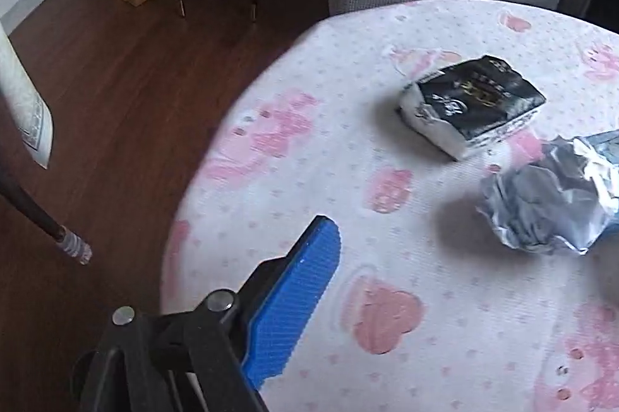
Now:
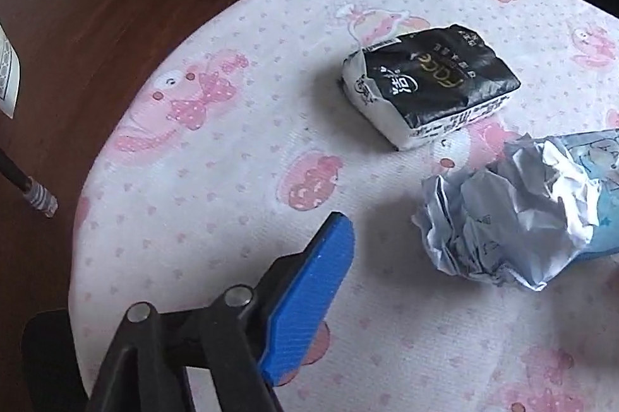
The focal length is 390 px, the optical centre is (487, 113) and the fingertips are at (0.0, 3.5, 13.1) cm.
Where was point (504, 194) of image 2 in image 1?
[548, 180]
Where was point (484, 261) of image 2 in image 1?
[539, 234]
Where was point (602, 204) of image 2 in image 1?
out of view
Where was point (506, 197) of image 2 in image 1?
[550, 182]
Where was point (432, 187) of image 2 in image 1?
[491, 183]
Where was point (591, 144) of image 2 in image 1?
[609, 141]
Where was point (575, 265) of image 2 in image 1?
[607, 237]
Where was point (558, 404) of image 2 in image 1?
[608, 349]
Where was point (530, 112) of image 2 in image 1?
[555, 122]
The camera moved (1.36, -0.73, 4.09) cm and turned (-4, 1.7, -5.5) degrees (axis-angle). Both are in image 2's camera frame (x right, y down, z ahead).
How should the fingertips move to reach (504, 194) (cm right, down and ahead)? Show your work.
Match in image 1: (548, 180)
Lens distortion: small
Without the rotation = (548, 180) rotated by (4, -1.7, 5.5) degrees = (530, 157)
Parallax in y = 157 − 194 = -37 px
Pixels from centre = 157 − 113 = 44 px
Depth = (focal length × move down − pixels from centre × move ahead) ÷ parallax = (390 × (-0.73) − 44 × 4.09) ÷ (-37) = (-284.7 − 179.96) ÷ (-37) = -464.66 ÷ (-37) = 12.6 cm
Right of the camera = (x − centre x) × depth ÷ focal length = (504 − 487) × 12.6 ÷ 390 = 0.5 cm
Down from the camera = (y − centre y) × depth ÷ focal length = (194 − 113) × 12.6 ÷ 390 = 2.6 cm
Offset = (right, down, depth) − fingertips = (0.5, 2.6, 12.6) − (0.0, 3.5, 13.1) = (0.5, -0.9, -0.5) cm
Between the fingers? yes
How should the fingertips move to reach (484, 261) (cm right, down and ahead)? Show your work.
Match in image 1: (539, 234)
Lens distortion: small
Without the rotation = (539, 234) rotated by (4, -1.7, 5.5) degrees = (516, 208)
Parallax in y = 208 − 261 = -53 px
Pixels from centre = 208 − 113 = 95 px
Depth = (focal length × move down − pixels from centre × move ahead) ÷ parallax = (390 × (-0.73) − 95 × 4.09) ÷ (-53) = (-284.7 − 388.55) ÷ (-53) = -673.25 ÷ (-53) = 12.7 cm
Right of the camera ≈ -0.1 cm
Down from the camera ≈ 5.1 cm
Offset = (right, down, depth) − fingertips = (-0.1, 5.1, 12.7) − (0.0, 3.5, 13.1) = (-0.1, 1.6, -0.4) cm
Between the fingers? maybe
